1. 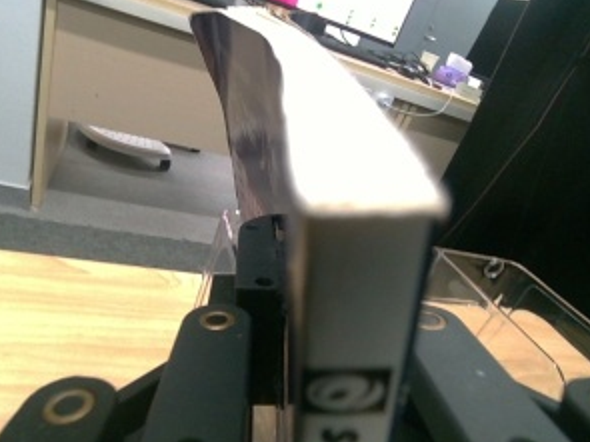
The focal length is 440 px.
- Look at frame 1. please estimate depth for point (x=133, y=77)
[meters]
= 1.3
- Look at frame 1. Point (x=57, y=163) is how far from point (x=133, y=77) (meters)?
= 0.6
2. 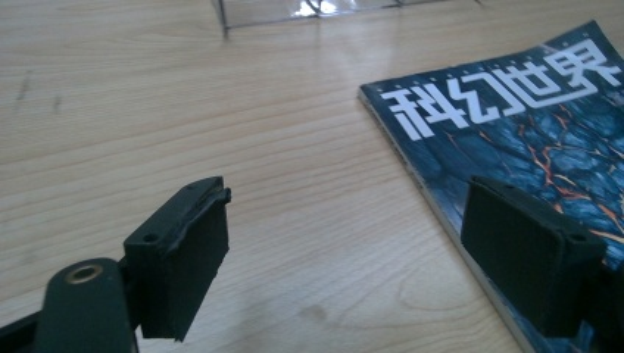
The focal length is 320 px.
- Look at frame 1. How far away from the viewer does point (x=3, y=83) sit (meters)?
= 1.2
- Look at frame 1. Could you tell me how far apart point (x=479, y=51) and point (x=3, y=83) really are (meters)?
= 2.0
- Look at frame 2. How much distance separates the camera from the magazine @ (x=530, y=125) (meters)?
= 0.2
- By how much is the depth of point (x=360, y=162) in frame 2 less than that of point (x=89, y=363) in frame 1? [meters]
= 0.1
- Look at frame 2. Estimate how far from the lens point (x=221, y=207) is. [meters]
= 0.1
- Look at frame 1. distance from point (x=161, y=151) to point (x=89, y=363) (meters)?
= 1.7
